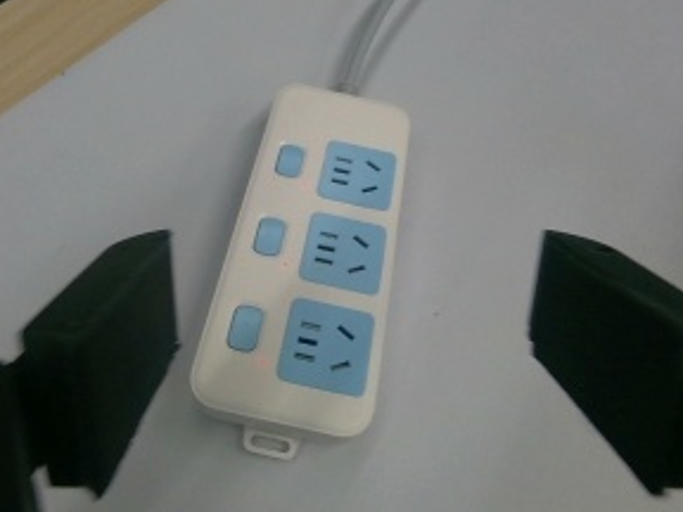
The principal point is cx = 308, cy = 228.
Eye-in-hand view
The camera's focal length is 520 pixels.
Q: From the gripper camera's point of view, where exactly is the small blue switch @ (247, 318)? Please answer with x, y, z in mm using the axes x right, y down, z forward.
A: (-24, 36, 205)
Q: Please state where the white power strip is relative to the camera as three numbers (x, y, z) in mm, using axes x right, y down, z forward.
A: (-8, 49, 199)
